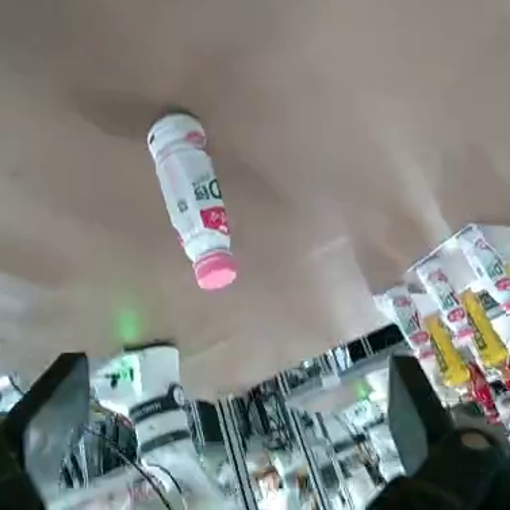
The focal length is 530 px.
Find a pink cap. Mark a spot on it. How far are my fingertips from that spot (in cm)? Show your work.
Where the fingertips would meet: pixel (242, 363), depth ≈ 15.6 cm
Pink cap: pixel (215, 269), depth ≈ 50.9 cm
Ahead = object depth - fingertip depth = 50.9 - 15.6 = 35.3 cm
Right of the fingertips ≈ -4.4 cm
Down from the fingertips ≈ 2.4 cm
Distance = √(ahead² + right² + down²) = √(35.3² + (-4.4)² + 2.4²) = 35.7 cm
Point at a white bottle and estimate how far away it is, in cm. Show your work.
Position in the image: (176, 137)
Edges: (167, 209), (220, 194)
Size in the image = √((220 - 167)² + (209 - 194)²) = 55 px
Real size ≈ 5.7 cm
Depth = focal length · real size / size in the image = 530 · 5.7 / 55 = 54.9 cm
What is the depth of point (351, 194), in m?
0.886
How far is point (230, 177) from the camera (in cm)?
73.7
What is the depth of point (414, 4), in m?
0.578
